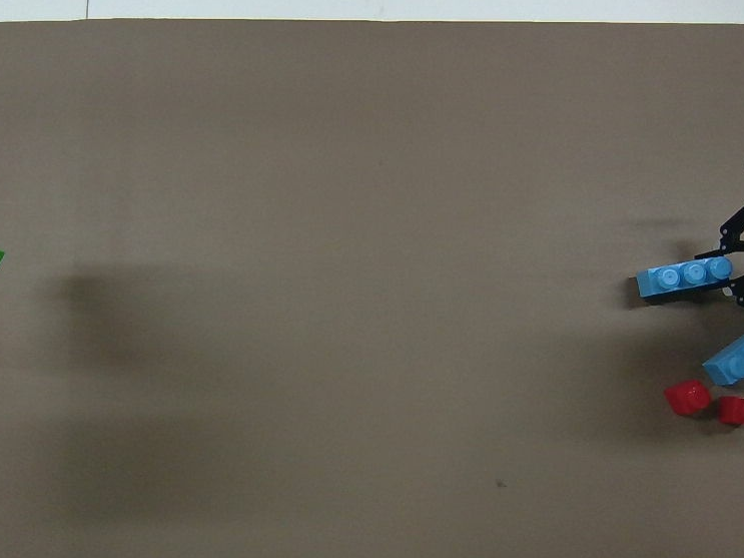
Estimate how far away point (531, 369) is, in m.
0.850
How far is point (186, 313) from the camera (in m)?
0.858
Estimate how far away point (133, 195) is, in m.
0.879
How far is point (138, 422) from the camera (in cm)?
84.5
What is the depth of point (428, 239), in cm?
87.0
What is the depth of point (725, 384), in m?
0.831
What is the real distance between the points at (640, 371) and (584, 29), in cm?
44.8
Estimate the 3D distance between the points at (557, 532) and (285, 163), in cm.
56.8
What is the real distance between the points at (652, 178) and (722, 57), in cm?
18.7
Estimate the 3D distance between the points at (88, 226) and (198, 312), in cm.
18.0
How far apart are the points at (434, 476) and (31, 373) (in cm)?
51.1
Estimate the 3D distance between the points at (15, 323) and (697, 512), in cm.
86.9
